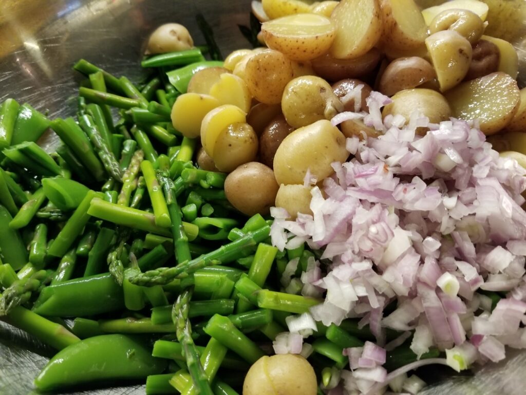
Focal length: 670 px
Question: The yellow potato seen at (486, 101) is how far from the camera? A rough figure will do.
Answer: Approx. 30 centimetres

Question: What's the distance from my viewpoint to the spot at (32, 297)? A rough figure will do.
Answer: Approx. 29 centimetres

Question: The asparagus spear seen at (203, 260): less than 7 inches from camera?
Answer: No

